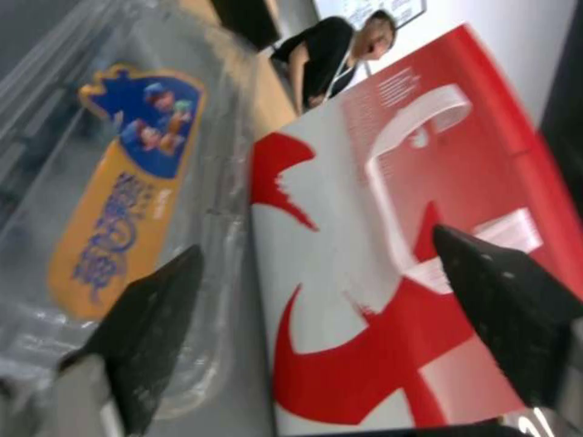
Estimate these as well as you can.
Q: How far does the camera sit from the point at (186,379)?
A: Roughly 20.9 cm from the viewpoint.
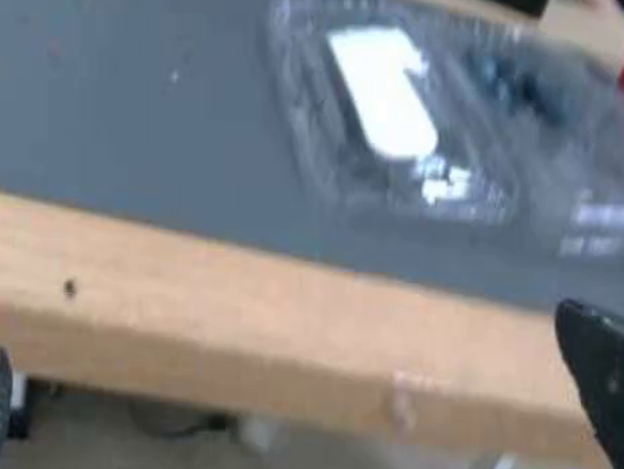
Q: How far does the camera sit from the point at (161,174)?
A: Roughly 27.0 cm from the viewpoint.
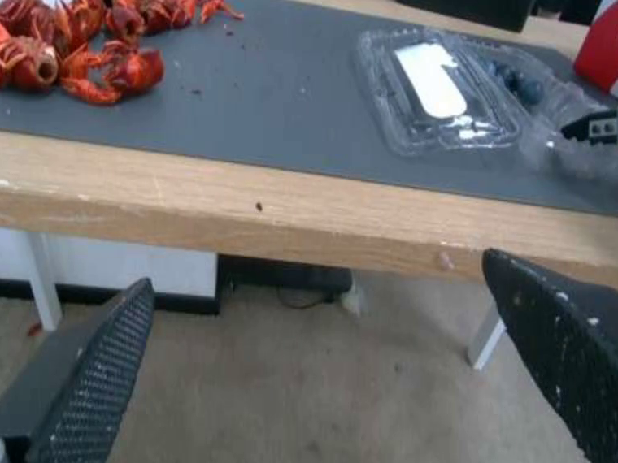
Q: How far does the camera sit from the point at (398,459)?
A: Roughly 98.1 cm from the viewpoint.
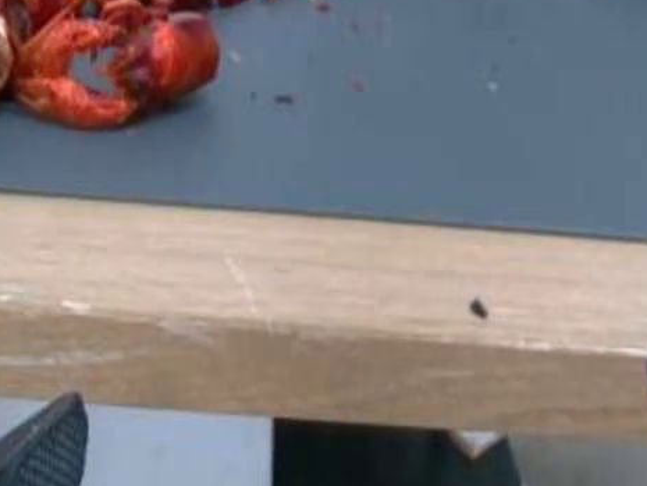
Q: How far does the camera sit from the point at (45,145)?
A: Roughly 22.5 cm from the viewpoint.
